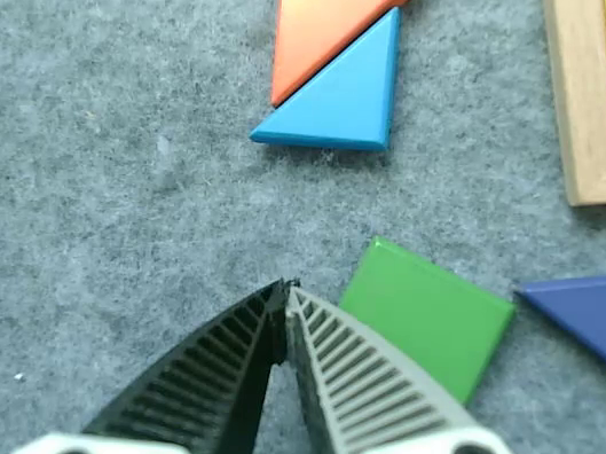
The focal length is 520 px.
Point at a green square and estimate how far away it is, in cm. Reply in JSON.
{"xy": [429, 316], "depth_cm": 11.9}
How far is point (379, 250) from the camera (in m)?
0.12
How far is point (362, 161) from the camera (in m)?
0.13
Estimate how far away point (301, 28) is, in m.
0.13
